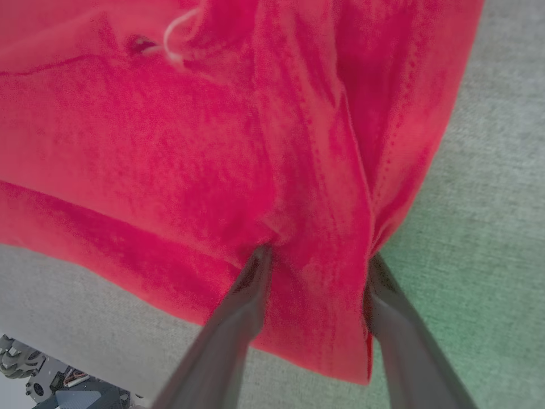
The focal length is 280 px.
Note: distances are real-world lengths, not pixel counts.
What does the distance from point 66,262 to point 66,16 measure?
0.364 ft

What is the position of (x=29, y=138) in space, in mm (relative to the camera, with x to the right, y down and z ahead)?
(-106, -29, 132)

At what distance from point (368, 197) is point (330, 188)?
0.012m

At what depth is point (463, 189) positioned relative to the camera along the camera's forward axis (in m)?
0.080

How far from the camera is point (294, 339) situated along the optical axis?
108mm

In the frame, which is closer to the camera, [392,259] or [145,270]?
[392,259]

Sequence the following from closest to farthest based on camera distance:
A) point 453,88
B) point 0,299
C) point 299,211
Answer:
point 453,88 → point 299,211 → point 0,299

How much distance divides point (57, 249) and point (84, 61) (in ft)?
0.278

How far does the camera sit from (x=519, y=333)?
0.082 metres

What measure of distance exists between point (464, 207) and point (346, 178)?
3.8cm

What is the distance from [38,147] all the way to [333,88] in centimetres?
13.0

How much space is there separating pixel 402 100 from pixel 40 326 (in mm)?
221

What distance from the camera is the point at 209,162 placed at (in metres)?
0.106

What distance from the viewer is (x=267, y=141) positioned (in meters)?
0.094

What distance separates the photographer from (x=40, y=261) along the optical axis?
0.158 meters

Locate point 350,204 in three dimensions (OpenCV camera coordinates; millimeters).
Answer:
(25, 0, 88)

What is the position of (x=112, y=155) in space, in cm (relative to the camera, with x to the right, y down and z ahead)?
(-6.4, -2.0, 12.0)

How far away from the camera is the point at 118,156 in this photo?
0.119m

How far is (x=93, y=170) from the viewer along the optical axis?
124 millimetres

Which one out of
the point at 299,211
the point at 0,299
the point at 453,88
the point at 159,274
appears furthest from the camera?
the point at 0,299

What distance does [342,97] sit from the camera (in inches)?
3.25

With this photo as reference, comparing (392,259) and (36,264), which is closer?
(392,259)

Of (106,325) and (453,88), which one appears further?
(106,325)
